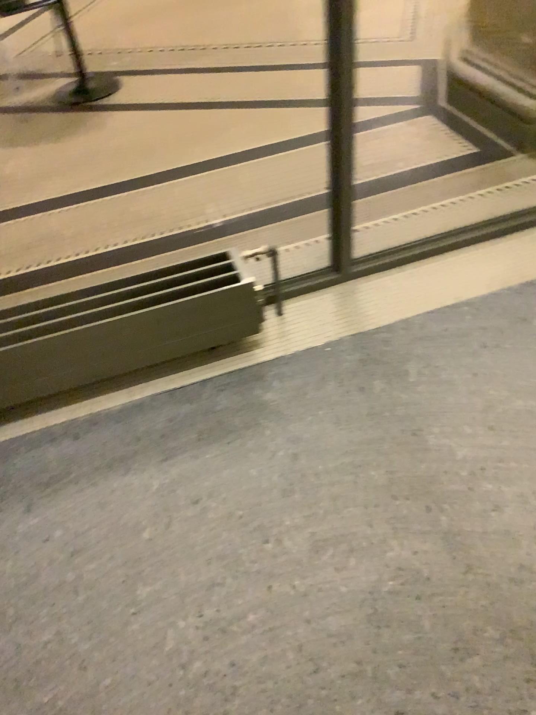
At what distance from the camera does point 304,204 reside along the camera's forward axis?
2611 mm

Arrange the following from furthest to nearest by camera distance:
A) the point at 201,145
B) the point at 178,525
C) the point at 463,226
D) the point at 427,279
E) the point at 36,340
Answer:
the point at 201,145 → the point at 463,226 → the point at 427,279 → the point at 36,340 → the point at 178,525

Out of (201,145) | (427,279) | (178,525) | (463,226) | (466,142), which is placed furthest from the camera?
(201,145)

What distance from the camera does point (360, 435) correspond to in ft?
5.45

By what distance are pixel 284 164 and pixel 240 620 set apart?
2201 mm

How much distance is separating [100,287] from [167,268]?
239 millimetres

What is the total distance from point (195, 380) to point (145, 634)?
78 cm

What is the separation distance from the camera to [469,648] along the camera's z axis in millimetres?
1234

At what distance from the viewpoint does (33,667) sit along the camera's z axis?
129 centimetres

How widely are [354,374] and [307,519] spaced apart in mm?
519

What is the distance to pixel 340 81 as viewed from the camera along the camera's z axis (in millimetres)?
1792

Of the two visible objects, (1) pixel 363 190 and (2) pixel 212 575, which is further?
(1) pixel 363 190

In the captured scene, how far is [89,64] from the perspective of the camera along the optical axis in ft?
14.5

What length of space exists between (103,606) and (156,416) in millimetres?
573

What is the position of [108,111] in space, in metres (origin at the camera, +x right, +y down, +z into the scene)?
(-0.99, -1.49, 3.69)

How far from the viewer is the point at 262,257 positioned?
2146 mm

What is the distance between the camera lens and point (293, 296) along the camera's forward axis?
2.14 metres

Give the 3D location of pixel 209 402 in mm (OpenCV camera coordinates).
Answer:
(-175, 159, 1804)

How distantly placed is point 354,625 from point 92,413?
99cm

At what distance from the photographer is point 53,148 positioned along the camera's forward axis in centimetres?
334

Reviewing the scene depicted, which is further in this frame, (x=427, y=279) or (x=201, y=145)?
(x=201, y=145)

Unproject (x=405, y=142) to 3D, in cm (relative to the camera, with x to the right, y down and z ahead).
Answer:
(69, -104, 296)
